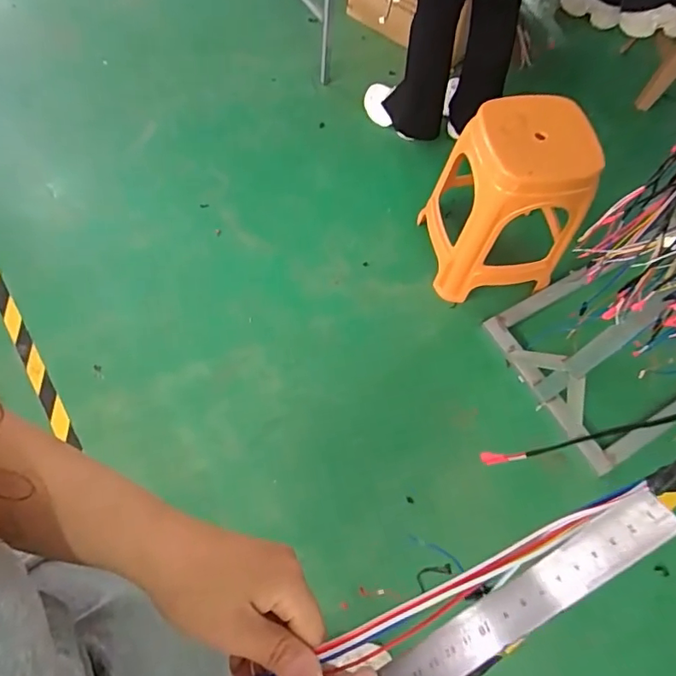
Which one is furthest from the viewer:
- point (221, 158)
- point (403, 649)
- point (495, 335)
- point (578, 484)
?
point (221, 158)

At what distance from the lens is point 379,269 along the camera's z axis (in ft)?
4.98

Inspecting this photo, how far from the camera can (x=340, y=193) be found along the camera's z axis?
5.453 ft

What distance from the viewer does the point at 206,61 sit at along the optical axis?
5.778ft

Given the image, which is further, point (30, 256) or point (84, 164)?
point (84, 164)

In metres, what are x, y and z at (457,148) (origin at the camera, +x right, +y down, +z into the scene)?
(0.307, -0.485, 1.316)

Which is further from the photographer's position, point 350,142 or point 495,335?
point 350,142

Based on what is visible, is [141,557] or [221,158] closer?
[141,557]

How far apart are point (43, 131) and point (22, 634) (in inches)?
79.58

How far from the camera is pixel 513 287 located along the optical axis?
1.45m

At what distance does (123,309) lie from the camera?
4.734ft

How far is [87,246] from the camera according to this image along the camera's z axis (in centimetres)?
155.5

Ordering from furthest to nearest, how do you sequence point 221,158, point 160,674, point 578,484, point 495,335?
point 221,158, point 495,335, point 578,484, point 160,674

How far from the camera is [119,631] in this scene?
1.077 ft

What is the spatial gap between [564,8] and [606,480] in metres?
1.77

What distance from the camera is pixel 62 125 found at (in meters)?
1.79

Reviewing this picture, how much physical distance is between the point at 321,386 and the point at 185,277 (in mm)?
518

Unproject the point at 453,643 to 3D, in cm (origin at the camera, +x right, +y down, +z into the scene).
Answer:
(5.6, 14.9, 25.0)

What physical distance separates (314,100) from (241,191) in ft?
1.47

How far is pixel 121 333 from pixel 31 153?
2.783 ft

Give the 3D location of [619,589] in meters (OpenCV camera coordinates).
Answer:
(0.648, 0.579, 1.186)

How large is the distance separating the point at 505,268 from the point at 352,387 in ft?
1.68

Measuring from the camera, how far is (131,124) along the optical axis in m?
1.78
